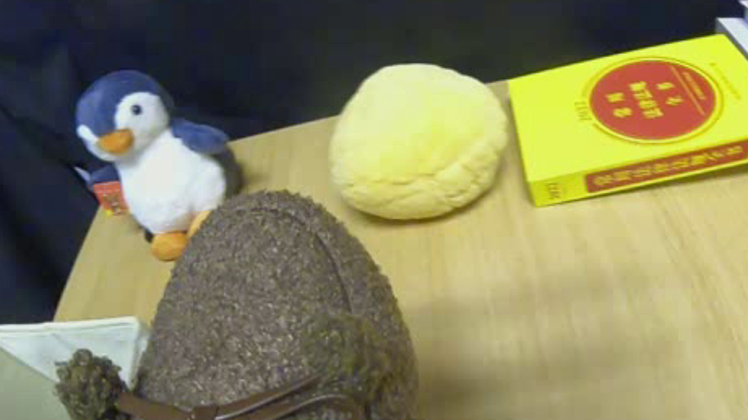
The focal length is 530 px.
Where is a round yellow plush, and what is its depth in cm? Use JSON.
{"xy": [419, 143], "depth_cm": 44.9}
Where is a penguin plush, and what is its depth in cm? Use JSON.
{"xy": [148, 166], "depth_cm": 51.6}
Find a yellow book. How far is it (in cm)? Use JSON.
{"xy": [648, 119], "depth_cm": 46.3}
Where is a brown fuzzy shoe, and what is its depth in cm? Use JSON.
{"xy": [275, 362], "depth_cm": 12.8}
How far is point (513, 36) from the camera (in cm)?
64.0
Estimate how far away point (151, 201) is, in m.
0.53
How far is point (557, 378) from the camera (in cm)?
37.5
